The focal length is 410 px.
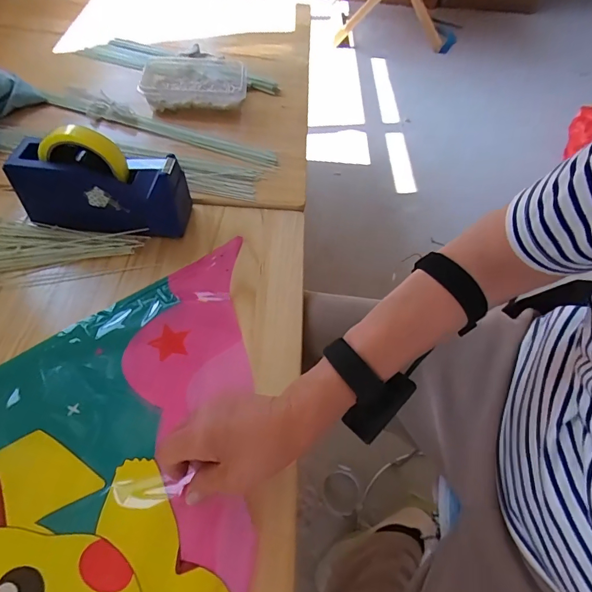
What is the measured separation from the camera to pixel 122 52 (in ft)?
2.64

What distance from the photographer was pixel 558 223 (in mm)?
258

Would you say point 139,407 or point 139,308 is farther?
point 139,308

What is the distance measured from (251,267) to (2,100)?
53.1cm

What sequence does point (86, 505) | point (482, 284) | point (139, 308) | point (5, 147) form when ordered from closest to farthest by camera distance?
point (482, 284) → point (86, 505) → point (139, 308) → point (5, 147)

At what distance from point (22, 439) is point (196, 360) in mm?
175

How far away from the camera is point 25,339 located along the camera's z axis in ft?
1.52

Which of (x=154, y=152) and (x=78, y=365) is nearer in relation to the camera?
(x=78, y=365)

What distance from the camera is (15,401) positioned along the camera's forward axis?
0.41m

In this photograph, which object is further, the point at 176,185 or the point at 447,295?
the point at 176,185

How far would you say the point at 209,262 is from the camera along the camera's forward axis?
0.54 metres

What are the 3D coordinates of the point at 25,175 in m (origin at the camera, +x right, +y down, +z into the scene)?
(-0.323, -0.145, 0.488)

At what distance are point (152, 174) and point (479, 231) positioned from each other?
0.38m

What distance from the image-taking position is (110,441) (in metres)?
0.40

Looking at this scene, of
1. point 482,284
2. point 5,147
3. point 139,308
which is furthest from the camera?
point 5,147

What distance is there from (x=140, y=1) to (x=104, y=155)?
901mm

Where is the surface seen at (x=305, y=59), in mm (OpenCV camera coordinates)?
(20, -511, 870)

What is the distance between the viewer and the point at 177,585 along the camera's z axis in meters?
0.34

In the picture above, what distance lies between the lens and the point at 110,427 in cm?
41.0

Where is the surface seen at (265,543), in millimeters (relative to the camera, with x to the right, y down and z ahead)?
(-25, 208, 348)

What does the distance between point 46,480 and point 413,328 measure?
1.160 feet

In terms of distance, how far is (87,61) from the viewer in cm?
81.1
